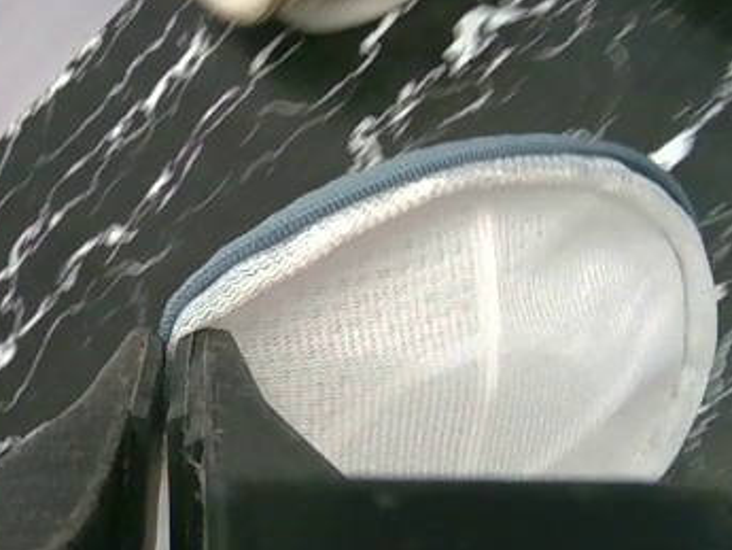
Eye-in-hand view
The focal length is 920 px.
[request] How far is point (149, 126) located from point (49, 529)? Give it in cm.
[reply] Approximately 51.8 cm.
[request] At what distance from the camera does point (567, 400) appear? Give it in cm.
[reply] Approximately 17.7 cm.
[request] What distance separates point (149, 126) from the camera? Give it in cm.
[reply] Approximately 56.0 cm.
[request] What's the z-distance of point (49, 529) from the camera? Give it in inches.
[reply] Approximately 2.6 in.
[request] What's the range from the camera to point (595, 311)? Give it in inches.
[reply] Approximately 6.8 in.
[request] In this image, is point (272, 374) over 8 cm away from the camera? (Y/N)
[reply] Y.
